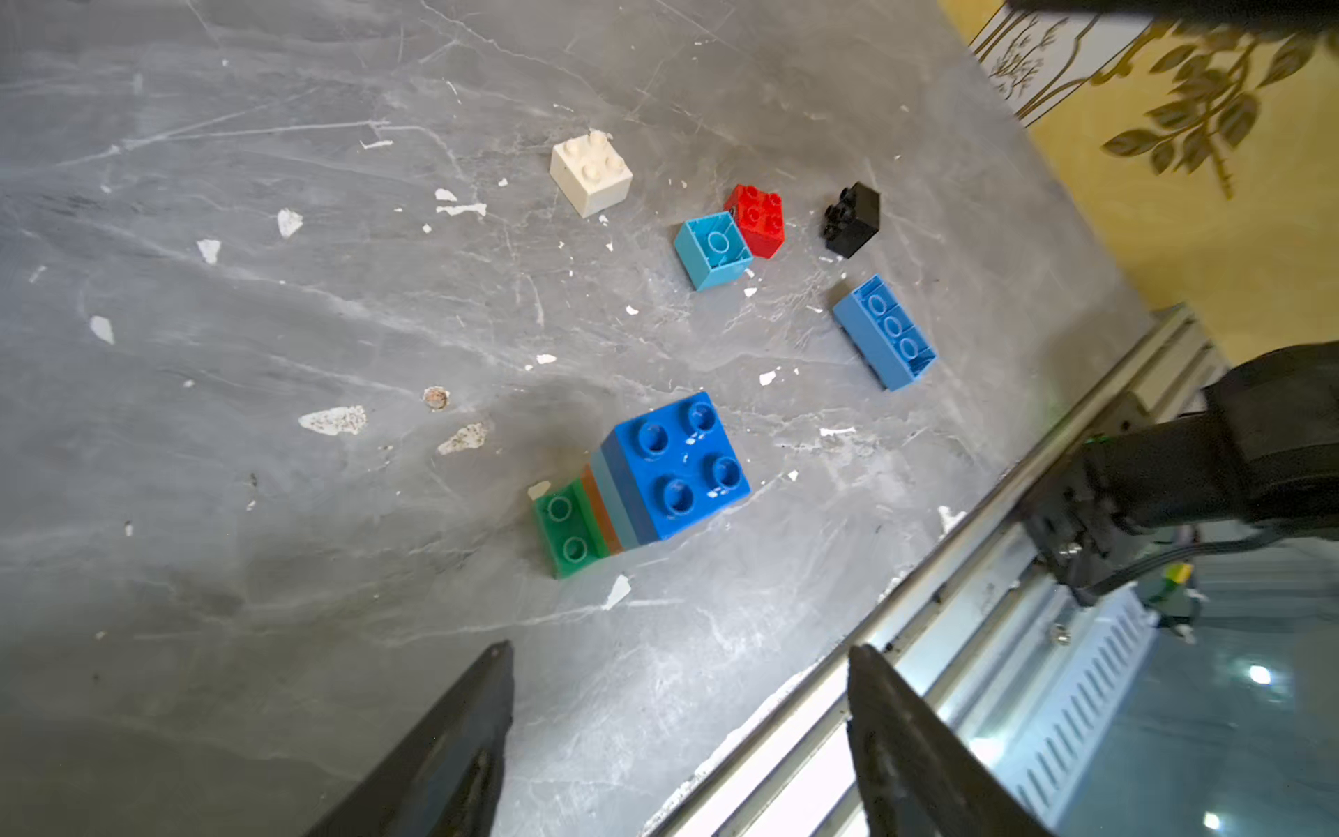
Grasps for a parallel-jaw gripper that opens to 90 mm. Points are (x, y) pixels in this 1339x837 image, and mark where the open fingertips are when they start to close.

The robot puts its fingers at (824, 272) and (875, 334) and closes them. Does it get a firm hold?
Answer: No

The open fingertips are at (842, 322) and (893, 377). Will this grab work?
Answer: No

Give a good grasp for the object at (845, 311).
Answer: [[847, 277], [912, 402]]

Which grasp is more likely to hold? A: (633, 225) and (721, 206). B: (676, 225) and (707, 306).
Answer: B

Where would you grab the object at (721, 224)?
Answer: [[688, 211], [726, 315]]

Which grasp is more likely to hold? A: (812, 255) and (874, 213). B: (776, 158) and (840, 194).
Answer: A

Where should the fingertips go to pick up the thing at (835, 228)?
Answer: [[799, 206], [879, 246]]

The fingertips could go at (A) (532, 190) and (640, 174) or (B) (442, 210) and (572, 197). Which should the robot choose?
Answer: A

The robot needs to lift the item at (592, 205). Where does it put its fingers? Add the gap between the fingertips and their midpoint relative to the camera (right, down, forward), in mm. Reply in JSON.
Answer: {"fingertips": [[557, 142], [620, 222]], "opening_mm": 56, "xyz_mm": [-48, -119, 264]}

